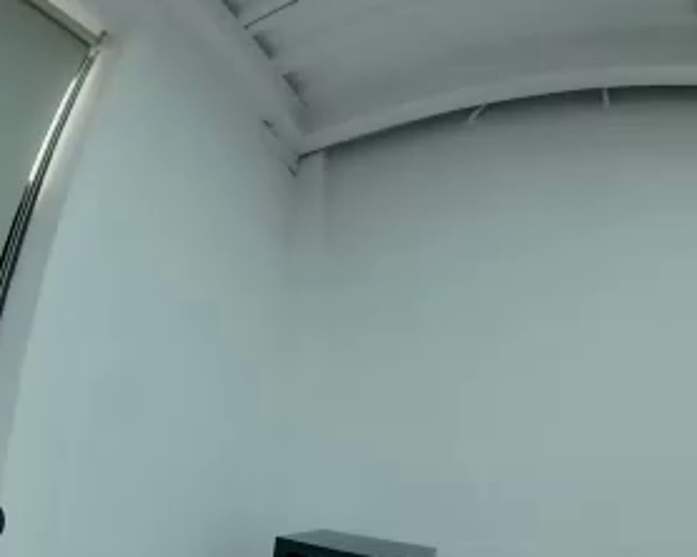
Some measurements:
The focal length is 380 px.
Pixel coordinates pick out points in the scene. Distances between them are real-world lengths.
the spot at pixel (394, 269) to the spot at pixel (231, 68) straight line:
1.1 meters.
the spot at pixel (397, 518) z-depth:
1.1 meters.
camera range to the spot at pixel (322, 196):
1.8 meters.
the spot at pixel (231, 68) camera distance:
1.6 meters.
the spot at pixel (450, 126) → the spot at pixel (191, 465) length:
1.7 meters.
